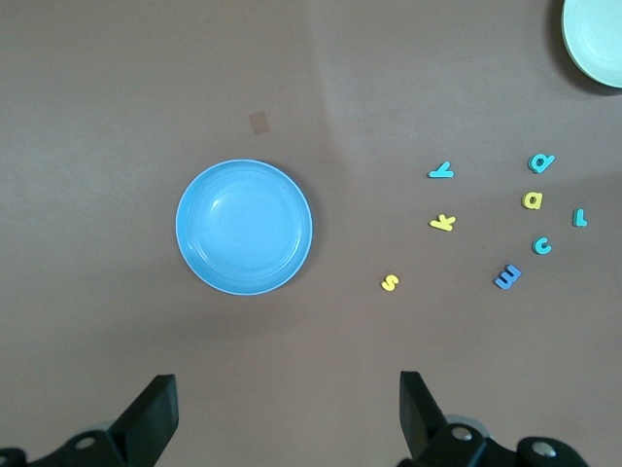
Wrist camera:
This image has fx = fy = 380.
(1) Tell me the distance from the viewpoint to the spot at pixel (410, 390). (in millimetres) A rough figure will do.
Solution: Roughly 133 mm.
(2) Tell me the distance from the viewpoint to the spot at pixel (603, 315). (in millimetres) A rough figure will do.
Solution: Roughly 587 mm.
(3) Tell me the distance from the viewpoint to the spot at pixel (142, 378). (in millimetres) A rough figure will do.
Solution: Roughly 606 mm.
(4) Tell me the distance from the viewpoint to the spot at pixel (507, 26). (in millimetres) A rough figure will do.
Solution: Roughly 520 mm.
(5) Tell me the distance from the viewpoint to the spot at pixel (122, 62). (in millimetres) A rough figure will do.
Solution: Roughly 529 mm.
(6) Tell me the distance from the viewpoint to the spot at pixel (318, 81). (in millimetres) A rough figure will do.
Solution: Roughly 533 mm.
